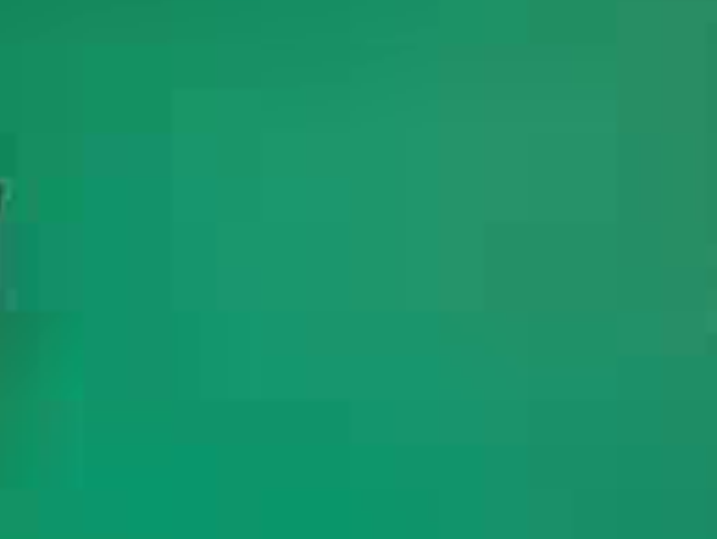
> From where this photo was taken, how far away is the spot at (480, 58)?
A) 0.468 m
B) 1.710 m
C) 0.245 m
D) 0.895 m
A
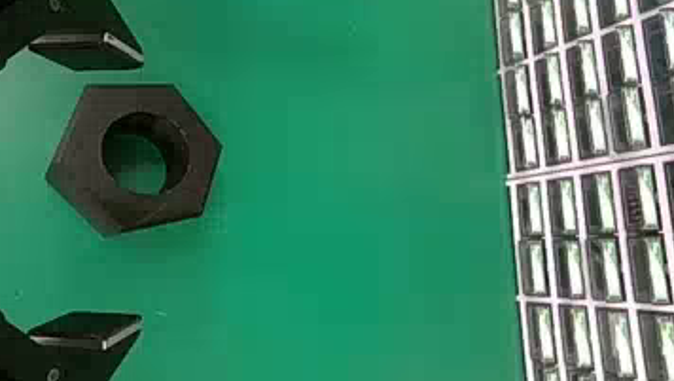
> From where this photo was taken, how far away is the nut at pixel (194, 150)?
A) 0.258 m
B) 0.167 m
A
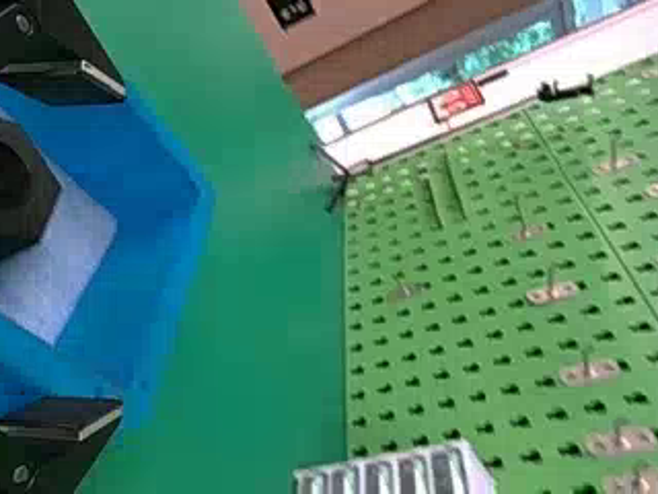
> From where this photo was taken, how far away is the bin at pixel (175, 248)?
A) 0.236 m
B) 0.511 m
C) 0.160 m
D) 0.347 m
D
